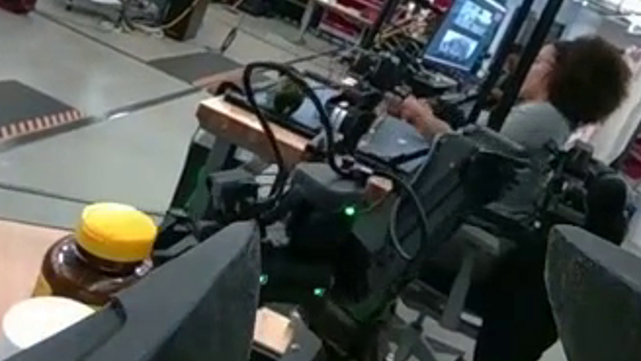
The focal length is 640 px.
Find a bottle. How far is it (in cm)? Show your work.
Position in the image: (94, 264)
Edge pixels: (54, 245), (150, 263)
Apparent size = √((150 - 54)² + (263 - 245)²) = 98 px
Real size ≈ 5.9 cm
Distance = focal length × real size / apparent size = 640 × 5.9 / 98 = 38.5 cm
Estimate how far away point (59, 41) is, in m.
4.582
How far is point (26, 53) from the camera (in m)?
4.076
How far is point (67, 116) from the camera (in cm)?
345.3
